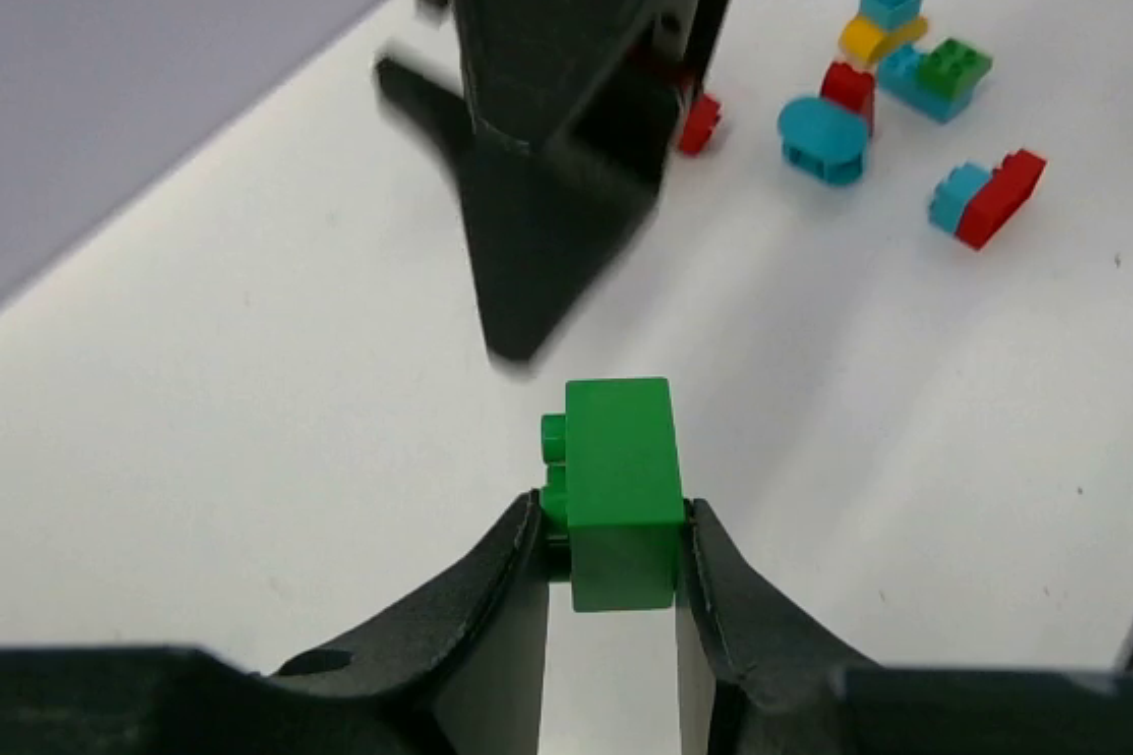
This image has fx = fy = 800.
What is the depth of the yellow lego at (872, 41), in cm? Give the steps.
True span ≈ 5.6 cm
Edges: (841, 41), (914, 41)
Span in pixels = 914 - 841 = 73 px
Distance = focal length * true span / span in pixels = 800 * 5.6 / 73 = 61.4 cm
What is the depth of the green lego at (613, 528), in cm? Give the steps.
True span ≈ 4.4 cm
Edges: (608, 382), (617, 609)
Span in pixels = sqrt((617 - 608)^2 + (609 - 382)^2) = 227 px
Distance = focal length * true span / span in pixels = 800 * 4.4 / 227 = 15.5 cm
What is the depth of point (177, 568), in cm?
44.7
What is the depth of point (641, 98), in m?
0.221
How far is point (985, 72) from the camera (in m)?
0.558
